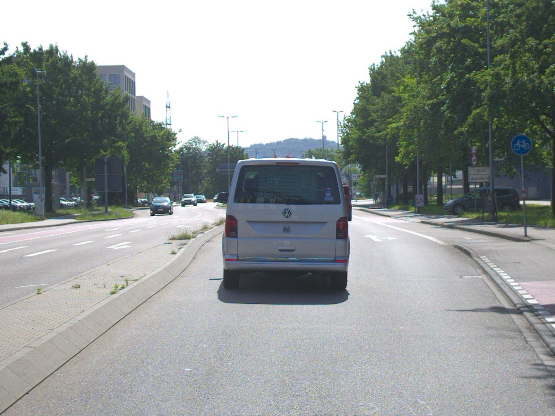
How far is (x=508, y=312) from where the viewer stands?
1523 centimetres

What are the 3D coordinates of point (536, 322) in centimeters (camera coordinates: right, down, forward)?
(303, 133, 1390)

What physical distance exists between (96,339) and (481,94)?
47.6 meters

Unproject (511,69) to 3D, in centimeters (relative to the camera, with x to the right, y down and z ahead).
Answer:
(962, -565, 4881)

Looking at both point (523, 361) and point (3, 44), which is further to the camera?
point (3, 44)

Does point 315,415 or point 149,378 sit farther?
point 149,378

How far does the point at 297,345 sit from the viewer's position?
463 inches

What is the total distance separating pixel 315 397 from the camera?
349 inches

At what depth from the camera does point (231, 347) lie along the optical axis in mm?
11386

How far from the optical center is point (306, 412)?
323 inches

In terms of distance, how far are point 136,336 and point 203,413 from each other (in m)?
4.20

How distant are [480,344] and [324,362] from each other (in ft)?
7.00

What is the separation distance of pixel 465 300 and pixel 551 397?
777 cm

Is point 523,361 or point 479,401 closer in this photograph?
point 479,401

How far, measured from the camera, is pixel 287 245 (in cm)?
1623

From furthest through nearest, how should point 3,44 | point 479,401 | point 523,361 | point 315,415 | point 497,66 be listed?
point 3,44 → point 497,66 → point 523,361 → point 479,401 → point 315,415

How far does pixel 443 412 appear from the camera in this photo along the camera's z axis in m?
8.32

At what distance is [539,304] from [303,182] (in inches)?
141

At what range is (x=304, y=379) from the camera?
9714mm

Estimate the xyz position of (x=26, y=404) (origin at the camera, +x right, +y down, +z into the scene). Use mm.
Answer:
(-1751, 1363, 8316)

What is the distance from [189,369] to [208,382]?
653 millimetres

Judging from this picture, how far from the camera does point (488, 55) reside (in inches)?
2162

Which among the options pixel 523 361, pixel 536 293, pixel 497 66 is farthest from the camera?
pixel 497 66
